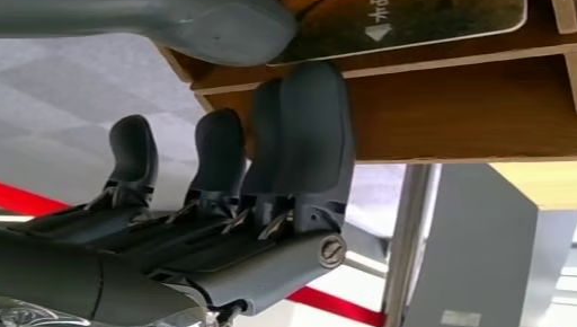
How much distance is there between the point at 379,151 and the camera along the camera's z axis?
137 millimetres

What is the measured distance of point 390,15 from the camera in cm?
10.2

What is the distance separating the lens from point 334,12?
109mm

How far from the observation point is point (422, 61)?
111 mm

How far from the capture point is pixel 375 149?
5.42 inches

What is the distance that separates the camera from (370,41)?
10.4cm

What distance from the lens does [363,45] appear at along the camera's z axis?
4.11 inches
